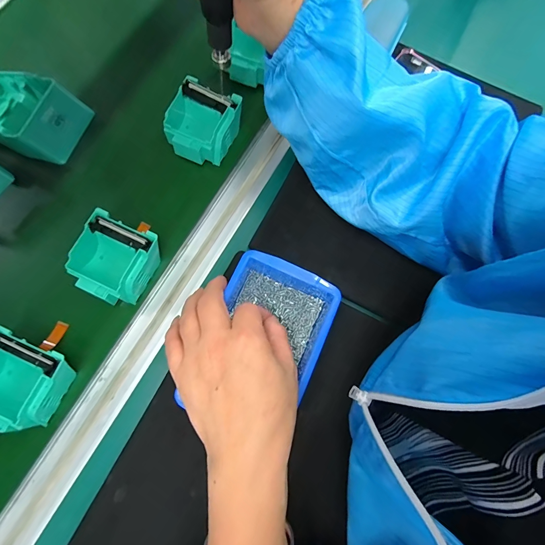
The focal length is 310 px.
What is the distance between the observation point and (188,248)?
0.355 meters

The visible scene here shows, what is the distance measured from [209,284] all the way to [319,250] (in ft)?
0.431

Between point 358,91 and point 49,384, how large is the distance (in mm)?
357

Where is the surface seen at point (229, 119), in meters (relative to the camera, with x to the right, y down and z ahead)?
(-0.049, -0.175, 0.359)

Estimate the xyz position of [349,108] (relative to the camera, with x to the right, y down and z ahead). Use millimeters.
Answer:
(57, -122, 233)

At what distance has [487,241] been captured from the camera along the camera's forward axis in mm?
261

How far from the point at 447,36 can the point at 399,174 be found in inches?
19.57

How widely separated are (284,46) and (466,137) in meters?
0.170

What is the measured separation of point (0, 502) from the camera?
1.245ft

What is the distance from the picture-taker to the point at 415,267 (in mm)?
341

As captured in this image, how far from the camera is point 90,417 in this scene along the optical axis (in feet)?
1.009

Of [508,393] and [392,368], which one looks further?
[392,368]

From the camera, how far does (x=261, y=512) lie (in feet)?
0.674

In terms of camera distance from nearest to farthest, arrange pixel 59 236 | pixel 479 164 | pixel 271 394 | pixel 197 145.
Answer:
pixel 271 394 → pixel 479 164 → pixel 197 145 → pixel 59 236

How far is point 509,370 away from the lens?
0.168m

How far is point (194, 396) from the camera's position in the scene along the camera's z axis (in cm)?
23.2

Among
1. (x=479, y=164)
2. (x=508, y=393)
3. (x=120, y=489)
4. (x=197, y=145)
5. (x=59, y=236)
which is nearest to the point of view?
(x=508, y=393)

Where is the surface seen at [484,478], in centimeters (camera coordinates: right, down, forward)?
(11.9, 11.6, 17.6)

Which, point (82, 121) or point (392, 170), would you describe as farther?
point (82, 121)

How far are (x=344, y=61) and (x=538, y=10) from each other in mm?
523

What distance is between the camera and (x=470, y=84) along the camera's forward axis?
0.954ft

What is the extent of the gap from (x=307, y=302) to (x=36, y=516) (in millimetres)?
322

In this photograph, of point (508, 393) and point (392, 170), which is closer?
point (508, 393)
